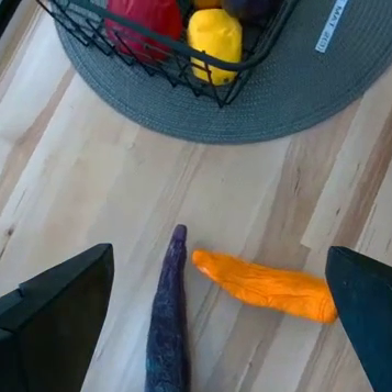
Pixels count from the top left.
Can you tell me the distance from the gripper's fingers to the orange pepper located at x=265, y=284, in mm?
186 mm
